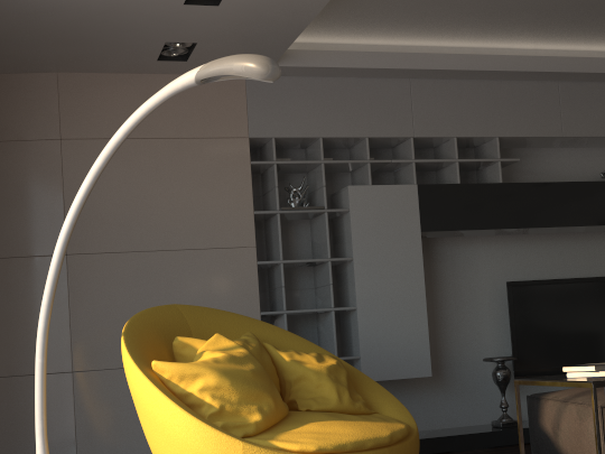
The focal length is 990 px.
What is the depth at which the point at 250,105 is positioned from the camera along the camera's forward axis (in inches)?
250

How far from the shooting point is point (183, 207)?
613cm

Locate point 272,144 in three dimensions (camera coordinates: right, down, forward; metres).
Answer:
(-0.19, -0.53, 6.35)

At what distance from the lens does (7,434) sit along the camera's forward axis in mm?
5730

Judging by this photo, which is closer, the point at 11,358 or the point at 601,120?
the point at 11,358

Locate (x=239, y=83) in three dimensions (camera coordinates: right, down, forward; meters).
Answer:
(-0.40, -0.91, 6.34)

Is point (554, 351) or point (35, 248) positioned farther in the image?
point (554, 351)

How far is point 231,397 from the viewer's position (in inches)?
156

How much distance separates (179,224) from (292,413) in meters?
2.10

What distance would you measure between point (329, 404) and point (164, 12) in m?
2.17

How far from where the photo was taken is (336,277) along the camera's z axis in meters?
6.73

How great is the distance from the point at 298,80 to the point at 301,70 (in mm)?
145

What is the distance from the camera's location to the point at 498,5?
5.88m

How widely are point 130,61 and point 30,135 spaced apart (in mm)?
748

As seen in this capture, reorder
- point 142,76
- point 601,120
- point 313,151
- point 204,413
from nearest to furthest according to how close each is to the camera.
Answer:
point 204,413
point 142,76
point 313,151
point 601,120

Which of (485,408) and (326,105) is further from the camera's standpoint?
(485,408)

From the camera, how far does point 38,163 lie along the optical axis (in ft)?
19.5

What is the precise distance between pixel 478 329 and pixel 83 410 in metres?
2.84

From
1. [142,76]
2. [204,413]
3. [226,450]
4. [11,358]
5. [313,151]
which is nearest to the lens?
[226,450]

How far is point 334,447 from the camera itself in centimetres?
385

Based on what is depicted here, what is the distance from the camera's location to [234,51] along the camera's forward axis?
583 cm

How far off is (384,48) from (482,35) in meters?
0.64

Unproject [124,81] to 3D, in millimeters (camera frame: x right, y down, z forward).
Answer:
(-1088, -892, 6134)
